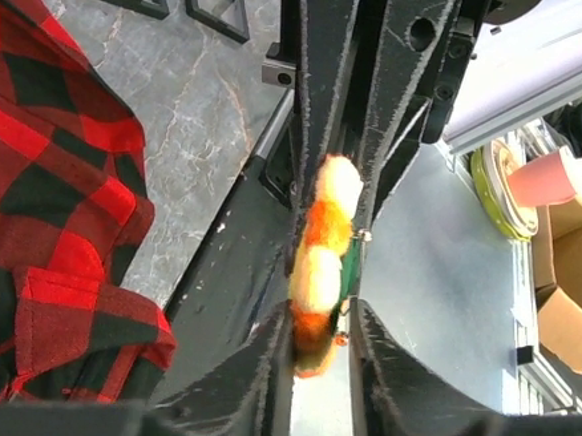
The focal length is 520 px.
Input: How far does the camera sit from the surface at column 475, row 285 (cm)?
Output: About 72.9 centimetres.
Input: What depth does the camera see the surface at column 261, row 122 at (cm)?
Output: Around 51.4 centimetres.
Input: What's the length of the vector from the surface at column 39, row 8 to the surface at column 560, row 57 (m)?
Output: 0.661 metres or so.
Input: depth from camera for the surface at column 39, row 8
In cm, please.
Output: It's 36.2 centimetres away.
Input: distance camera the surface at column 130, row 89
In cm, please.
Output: Around 41.0 centimetres.
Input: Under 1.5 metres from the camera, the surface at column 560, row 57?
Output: yes
